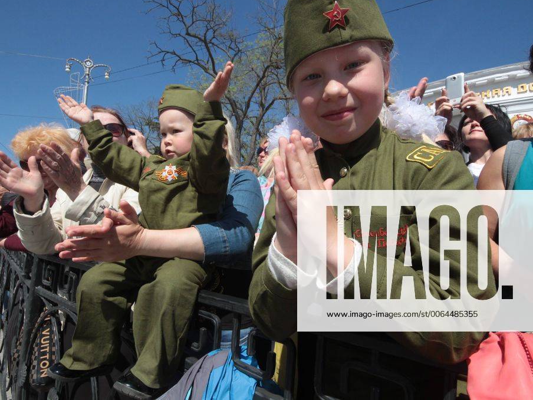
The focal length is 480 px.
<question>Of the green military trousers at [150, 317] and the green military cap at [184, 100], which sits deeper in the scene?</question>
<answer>the green military cap</answer>
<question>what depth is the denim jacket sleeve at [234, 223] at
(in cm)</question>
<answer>112.1 cm</answer>
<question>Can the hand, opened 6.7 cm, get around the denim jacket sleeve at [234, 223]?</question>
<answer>no</answer>
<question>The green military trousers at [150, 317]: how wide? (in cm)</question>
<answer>27.7 cm</answer>
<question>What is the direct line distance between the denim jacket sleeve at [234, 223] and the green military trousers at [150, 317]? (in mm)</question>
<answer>294 mm</answer>
